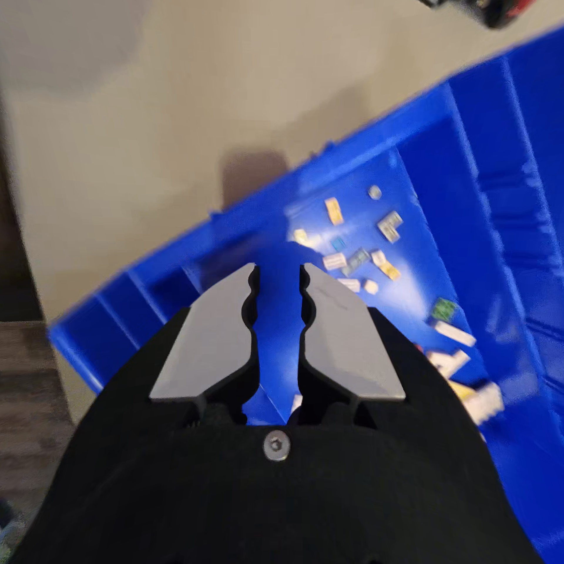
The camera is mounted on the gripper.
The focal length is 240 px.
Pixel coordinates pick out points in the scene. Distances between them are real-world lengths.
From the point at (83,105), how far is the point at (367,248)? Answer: 0.225 metres
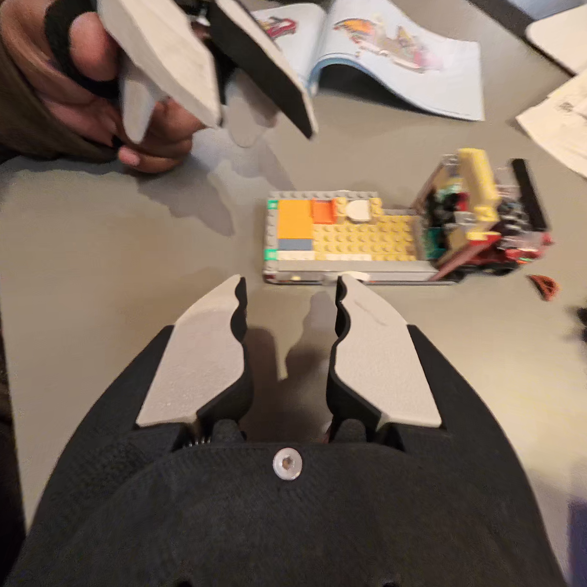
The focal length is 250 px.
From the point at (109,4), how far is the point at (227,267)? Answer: 0.132 metres
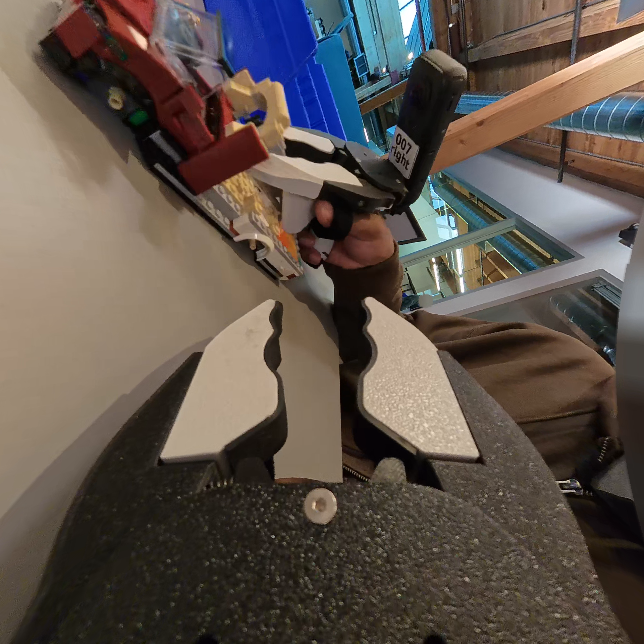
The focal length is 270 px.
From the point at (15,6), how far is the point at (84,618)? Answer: 0.193 metres
